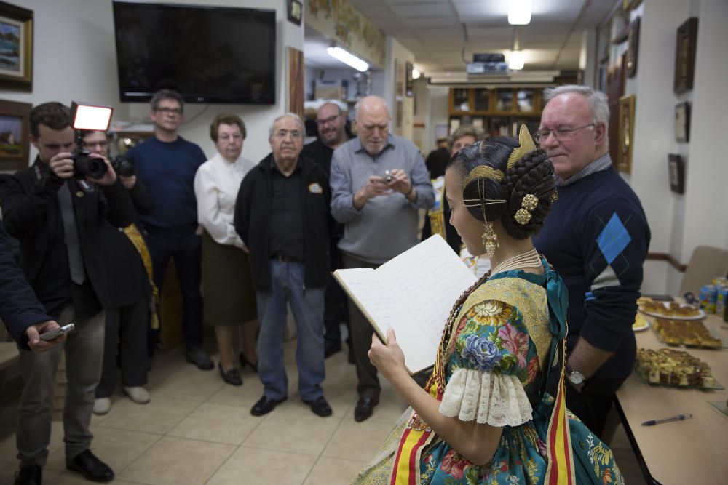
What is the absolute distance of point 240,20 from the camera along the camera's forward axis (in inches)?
170

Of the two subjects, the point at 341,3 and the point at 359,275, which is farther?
the point at 341,3

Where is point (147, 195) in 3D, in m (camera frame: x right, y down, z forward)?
(-1.17, -0.26, 3.26)

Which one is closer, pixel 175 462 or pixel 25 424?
pixel 25 424

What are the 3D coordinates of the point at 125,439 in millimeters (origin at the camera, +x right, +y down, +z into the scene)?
(-1220, 1010, 3076)

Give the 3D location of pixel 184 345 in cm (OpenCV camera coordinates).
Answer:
(-133, 77, 446)

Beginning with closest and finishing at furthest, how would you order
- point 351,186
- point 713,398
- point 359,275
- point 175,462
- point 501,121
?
point 359,275
point 713,398
point 175,462
point 351,186
point 501,121

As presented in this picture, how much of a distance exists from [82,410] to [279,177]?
151 centimetres

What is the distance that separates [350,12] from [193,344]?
4.42 meters

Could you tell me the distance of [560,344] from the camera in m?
1.32

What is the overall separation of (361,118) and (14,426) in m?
2.45

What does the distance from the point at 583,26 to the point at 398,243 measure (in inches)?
234

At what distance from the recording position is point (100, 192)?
2676 millimetres

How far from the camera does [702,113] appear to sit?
3.83 m

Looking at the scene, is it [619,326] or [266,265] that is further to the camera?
[266,265]

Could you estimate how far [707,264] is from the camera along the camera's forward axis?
3.59 metres

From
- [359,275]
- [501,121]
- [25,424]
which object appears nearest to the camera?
[359,275]

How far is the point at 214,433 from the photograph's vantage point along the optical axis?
317cm

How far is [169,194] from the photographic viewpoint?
384 centimetres

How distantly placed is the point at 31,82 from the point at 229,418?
2294 millimetres

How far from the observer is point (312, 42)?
7.43 m

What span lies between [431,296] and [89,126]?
164 centimetres

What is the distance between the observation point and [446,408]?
1143 mm
